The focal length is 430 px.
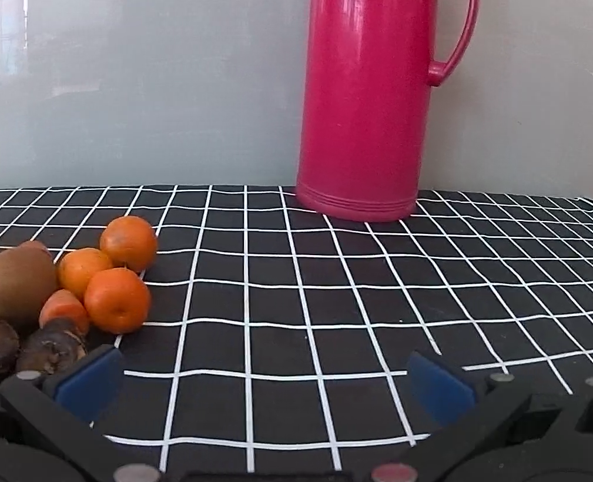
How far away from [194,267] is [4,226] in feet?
0.69

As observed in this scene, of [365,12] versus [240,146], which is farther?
[240,146]

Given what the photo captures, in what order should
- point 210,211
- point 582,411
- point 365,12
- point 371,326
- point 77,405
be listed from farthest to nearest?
point 210,211 > point 365,12 > point 371,326 > point 77,405 > point 582,411

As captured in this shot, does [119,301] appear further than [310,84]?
No

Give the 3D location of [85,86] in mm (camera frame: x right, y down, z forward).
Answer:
(-242, -181, 441)

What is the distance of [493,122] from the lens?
52.2 centimetres

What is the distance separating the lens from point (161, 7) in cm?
41.9

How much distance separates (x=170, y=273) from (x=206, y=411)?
0.436 feet

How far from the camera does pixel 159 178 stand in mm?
497

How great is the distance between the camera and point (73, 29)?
0.41 metres

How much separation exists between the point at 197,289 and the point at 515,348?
8.62 inches

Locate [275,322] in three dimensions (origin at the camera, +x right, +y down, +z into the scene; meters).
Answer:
(-0.013, 0.051, 0.269)

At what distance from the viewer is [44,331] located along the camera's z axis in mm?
190

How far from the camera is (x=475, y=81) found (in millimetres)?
497

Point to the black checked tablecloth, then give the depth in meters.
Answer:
(336, 317), 0.278 meters

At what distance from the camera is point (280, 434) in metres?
0.19

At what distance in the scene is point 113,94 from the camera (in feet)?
1.48

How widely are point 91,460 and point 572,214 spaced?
60.7 centimetres
